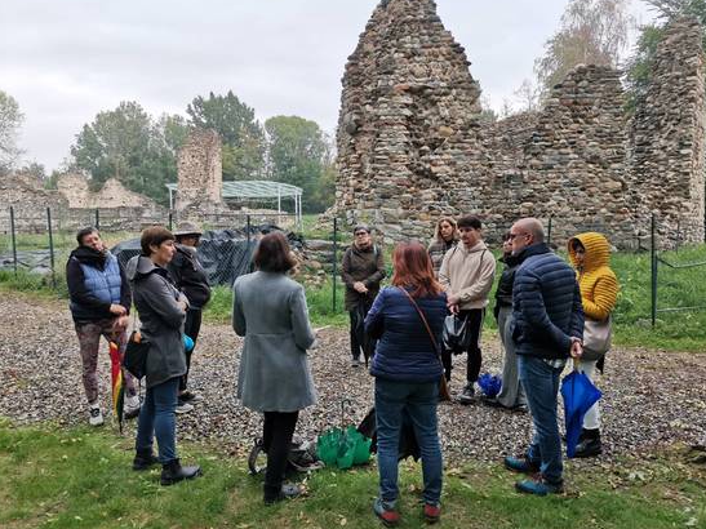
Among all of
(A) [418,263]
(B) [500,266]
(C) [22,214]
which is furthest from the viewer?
(C) [22,214]

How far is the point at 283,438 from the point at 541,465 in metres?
1.91

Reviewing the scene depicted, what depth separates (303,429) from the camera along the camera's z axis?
5.18 m

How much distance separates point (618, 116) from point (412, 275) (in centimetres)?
1183

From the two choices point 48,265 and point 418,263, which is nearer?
point 418,263

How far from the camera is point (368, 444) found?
436 centimetres

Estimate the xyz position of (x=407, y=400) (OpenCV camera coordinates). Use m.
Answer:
(0.35, 0.87, 3.52)

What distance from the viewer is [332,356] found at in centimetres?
782

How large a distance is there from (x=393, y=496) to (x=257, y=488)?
3.47 ft

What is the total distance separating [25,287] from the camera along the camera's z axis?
13.7 meters

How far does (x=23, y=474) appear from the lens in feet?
14.6

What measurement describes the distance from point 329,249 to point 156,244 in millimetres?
8990

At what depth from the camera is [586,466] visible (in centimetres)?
443

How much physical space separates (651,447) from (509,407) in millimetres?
1275

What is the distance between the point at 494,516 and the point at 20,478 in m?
3.68

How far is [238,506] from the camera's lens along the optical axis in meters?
3.80

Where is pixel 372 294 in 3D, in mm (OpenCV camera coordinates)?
(240, 377, 6803)

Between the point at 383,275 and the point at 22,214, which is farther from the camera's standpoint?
the point at 22,214

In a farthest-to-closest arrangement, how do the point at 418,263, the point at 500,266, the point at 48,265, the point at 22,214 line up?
the point at 22,214 → the point at 48,265 → the point at 500,266 → the point at 418,263

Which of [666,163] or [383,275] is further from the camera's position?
[666,163]

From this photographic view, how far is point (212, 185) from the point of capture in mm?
34074

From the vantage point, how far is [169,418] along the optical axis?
4.03m

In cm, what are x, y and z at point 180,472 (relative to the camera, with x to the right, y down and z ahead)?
(-130, 156, 410)
